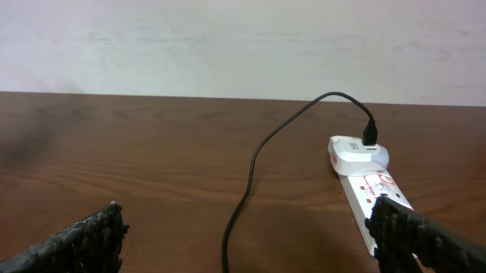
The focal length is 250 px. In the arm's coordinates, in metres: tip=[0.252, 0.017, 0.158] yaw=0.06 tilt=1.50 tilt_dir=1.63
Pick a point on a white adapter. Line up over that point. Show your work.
White adapter: at (360, 160)
Going straight down, the gripper lands: below the picture
Error right in the picture ~ 0.151 m
Error up in the picture ~ 0.196 m
Picture right, in the arm's axes = (cos(yaw), sin(yaw)) = (cos(0.06), sin(0.06)) = (0.998, 0.060)
Picture up, in the arm's axes = (-sin(yaw), cos(yaw)) = (-0.060, 0.998)
Move = error right * picture right + error up * picture up = 0.151 * (0.998, 0.060) + 0.196 * (-0.060, 0.998) = (0.139, 0.205) m
Goal = tip + move = (0.252, 0.017) + (0.139, 0.205) = (0.391, 0.222) m
Length of the move = sqrt(0.139**2 + 0.205**2) = 0.248 m
Lined up to begin with (within 0.02 m)? 0.248 >= 0.02, so no
